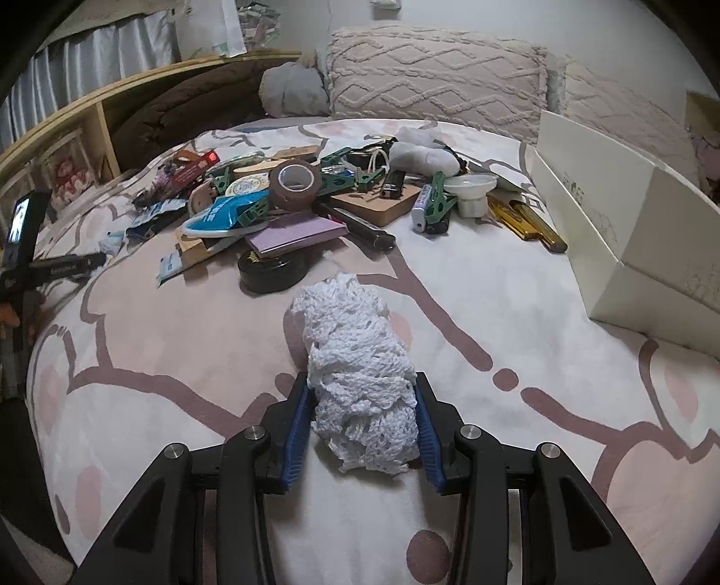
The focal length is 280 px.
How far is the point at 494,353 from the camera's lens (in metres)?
0.13

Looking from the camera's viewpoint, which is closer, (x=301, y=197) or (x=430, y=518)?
(x=430, y=518)

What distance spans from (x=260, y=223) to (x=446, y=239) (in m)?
0.15

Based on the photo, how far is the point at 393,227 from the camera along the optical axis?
22.2 centimetres

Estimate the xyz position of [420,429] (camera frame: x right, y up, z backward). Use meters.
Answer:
(0.020, -0.042, -0.090)

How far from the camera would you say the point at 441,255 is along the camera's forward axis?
190mm

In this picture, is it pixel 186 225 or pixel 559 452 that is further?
pixel 186 225

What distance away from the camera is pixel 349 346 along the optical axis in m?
0.10

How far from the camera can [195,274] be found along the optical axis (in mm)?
190

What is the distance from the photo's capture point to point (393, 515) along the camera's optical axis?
0.255 feet

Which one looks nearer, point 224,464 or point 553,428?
point 224,464

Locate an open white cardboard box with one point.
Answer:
(630,234)

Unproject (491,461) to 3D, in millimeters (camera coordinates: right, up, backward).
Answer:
(35, -41, -62)

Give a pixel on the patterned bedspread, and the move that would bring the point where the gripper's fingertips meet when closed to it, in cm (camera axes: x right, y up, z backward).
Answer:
(171, 342), offset (-11.7, 1.7, -1.0)

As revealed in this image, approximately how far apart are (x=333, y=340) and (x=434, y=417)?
45mm

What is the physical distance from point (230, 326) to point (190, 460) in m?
0.10

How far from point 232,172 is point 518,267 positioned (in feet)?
1.09

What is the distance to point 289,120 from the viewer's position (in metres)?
0.76

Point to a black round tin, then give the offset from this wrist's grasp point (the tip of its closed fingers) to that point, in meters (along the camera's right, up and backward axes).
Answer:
(272, 269), offset (-0.057, 0.062, -0.036)

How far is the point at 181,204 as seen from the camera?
255 mm

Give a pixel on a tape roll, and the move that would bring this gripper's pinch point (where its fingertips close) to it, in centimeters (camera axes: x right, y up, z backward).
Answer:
(294,185), offset (-5.7, 13.9, -7.9)
